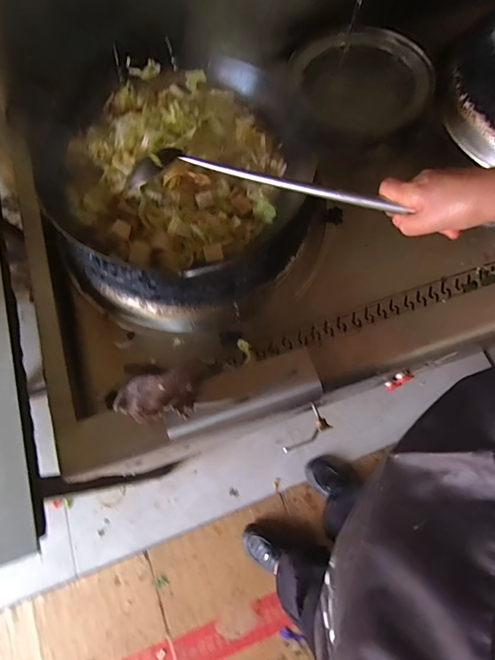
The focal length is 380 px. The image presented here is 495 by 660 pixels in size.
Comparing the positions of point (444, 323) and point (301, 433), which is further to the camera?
point (301, 433)

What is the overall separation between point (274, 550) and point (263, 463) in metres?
0.258

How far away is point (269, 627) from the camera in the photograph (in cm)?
109.8

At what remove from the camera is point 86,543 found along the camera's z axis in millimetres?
1194

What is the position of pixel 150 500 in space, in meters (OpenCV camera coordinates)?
(-0.314, 0.552, 1.234)

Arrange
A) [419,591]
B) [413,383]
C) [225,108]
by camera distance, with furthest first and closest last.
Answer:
[413,383]
[225,108]
[419,591]

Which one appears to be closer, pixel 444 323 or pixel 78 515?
pixel 444 323

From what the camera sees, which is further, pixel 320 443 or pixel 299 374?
pixel 320 443

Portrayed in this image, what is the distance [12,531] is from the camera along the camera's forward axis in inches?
20.50

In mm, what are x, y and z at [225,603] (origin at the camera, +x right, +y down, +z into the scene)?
(-65, 818, 1137)

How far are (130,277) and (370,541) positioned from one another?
0.516 metres

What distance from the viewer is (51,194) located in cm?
55.6

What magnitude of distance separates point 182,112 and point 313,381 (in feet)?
1.650

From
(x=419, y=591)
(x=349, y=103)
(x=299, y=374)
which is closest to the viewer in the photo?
(x=419, y=591)

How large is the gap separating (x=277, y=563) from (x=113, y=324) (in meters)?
0.859

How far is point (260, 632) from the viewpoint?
1.095m

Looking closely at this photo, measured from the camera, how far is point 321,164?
752 mm

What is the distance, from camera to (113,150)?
648mm

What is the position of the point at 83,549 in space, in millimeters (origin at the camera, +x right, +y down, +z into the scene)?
(-512, 683, 1186)

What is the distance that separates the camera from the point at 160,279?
0.613 metres

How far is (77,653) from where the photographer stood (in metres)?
1.087

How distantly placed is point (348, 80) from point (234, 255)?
1.637 ft

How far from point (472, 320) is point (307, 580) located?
2.055ft
